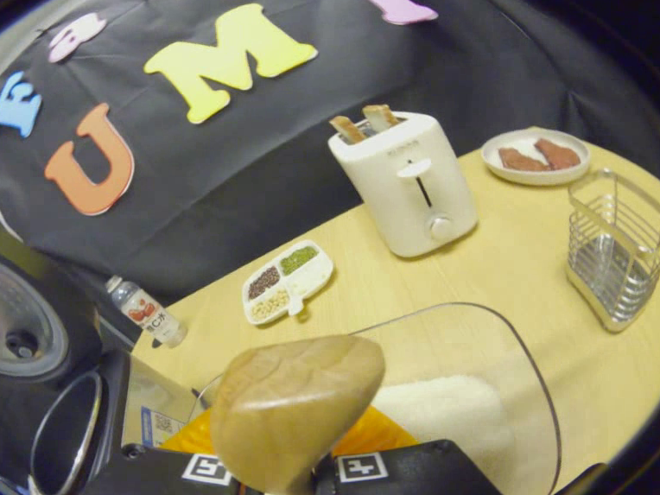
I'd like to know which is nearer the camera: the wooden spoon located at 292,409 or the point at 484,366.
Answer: That's the wooden spoon located at 292,409.
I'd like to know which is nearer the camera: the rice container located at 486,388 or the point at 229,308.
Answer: That's the rice container located at 486,388.
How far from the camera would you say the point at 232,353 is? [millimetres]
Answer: It's roughly 357mm from the lens.
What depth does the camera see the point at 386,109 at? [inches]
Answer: Estimated at 12.4in.
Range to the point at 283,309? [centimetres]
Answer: Its depth is about 37.6cm.
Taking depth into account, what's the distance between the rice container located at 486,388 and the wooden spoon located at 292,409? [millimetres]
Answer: Close to 191mm.
